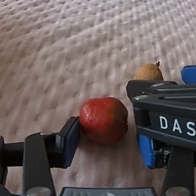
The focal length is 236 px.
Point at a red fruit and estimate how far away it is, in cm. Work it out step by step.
Position in the image: (104, 120)
Opposite edges: (79, 120), (127, 120)
Span in the image = 127 - 79 = 48 px
True span ~ 3.1 cm
Depth = focal length * true span / span in the image = 236 * 3.1 / 48 = 15.2 cm
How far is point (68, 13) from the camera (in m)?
0.313
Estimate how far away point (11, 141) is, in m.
0.155
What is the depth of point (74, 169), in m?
0.146
